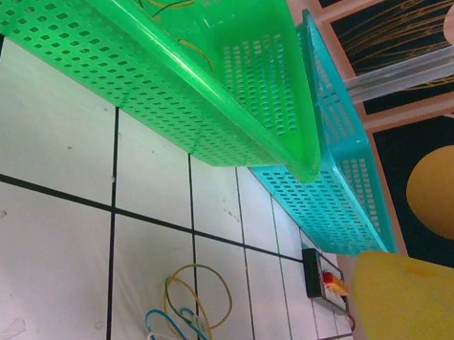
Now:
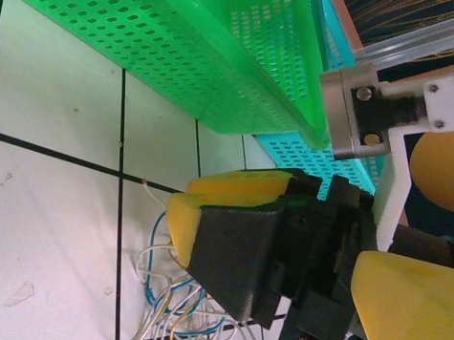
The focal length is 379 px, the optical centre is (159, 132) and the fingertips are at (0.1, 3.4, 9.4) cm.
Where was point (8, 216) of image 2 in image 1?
[1, 253]
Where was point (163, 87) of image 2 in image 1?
[155, 123]
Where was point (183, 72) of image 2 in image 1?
[172, 110]
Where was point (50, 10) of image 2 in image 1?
[46, 56]
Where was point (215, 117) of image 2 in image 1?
[206, 151]
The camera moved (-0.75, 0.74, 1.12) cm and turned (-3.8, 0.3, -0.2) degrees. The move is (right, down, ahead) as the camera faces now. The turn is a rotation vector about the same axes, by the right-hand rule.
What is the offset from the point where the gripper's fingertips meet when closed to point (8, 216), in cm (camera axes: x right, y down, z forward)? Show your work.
In image 1: (1, 253)
Lens distortion: small
Without the rotation = (1, 253) rotated by (3.8, -0.3, 0.2) degrees = (1, 226)
Disparity in y = 226 - 216 = 10 px
Pixels from centre = 226 - 132 = 94 px
Depth = (focal length * move down - pixels from centre * move ahead) / disparity = (379 * 0.74 - 94 * 1.12) / 10 = (280.46 - 105.28) / 10 = 175.18 / 10 = 17.5 cm
Right of the camera = (x - centre x) * depth / focal length = (8 - 159) * 17.5 / 379 = -7.0 cm
Down from the camera = (y - centre y) * depth / focal length = (216 - 132) * 17.5 / 379 = 3.9 cm
Offset = (right, down, depth) - fingertips = (-7.0, 3.9, 17.5) - (0.1, 3.4, 9.4) = (-7.1, 0.5, 8.1) cm
Would closing now pinch that exact spot? no
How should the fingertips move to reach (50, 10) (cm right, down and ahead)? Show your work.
In image 1: (46, 56)
Lens distortion: small
Without the rotation = (46, 56) rotated by (3.8, -0.3, 0.2) degrees = (42, 29)
Disparity in y = 29 - 10 = 19 px
Pixels from centre = 29 - 132 = -103 px
Depth = (focal length * move down - pixels from centre * move ahead) / disparity = (379 * 0.74 - (-103) * 1.12) / 19 = (280.46 - (-115.36)) / 19 = 395.82 / 19 = 20.8 cm
Right of the camera = (x - centre x) * depth / focal length = (50 - 159) * 20.8 / 379 = -6.0 cm
Down from the camera = (y - centre y) * depth / focal length = (10 - 132) * 20.8 / 379 = -6.7 cm
Offset = (right, down, depth) - fingertips = (-6.0, -6.7, 20.8) - (0.1, 3.4, 9.4) = (-6.1, -10.1, 11.4) cm
Would closing now pinch that exact spot? no
